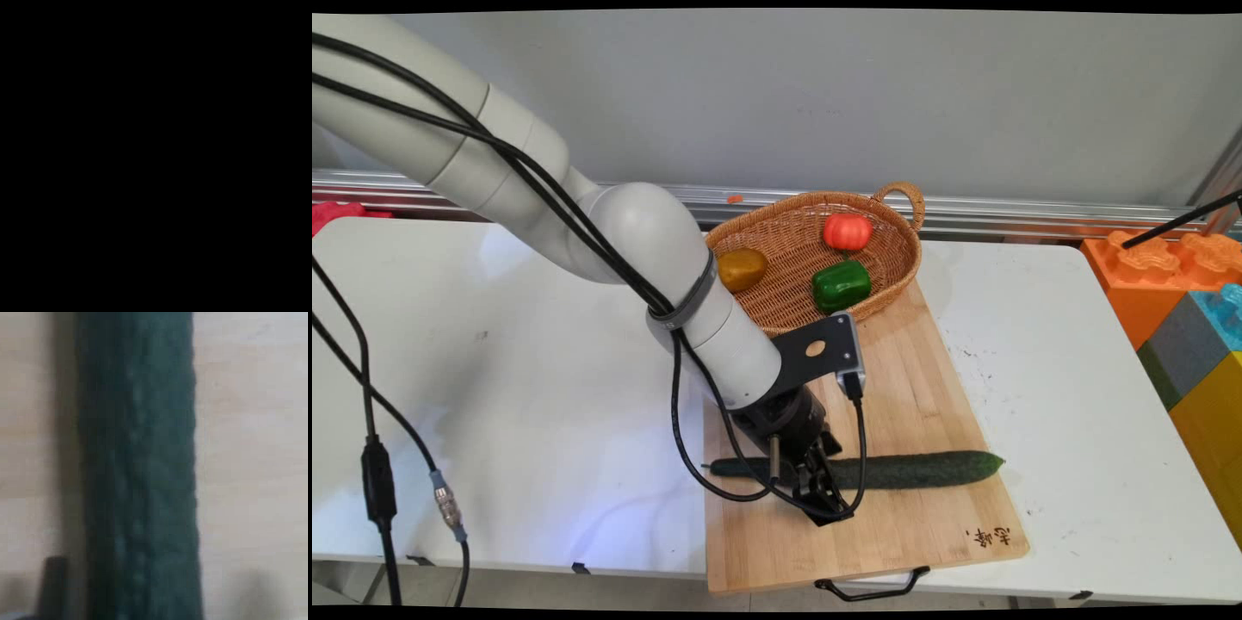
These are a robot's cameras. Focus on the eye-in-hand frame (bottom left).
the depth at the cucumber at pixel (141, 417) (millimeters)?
The distance from the camera to the cucumber at pixel (141, 417) is 190mm.
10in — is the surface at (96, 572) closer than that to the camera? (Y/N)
Y.
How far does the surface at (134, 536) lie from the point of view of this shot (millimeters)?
Looking through the camera, the surface at (134, 536) is about 184mm away.
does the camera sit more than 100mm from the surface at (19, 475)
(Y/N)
Y.
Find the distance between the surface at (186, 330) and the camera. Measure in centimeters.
The distance from the camera to the surface at (186, 330) is 19.9cm.
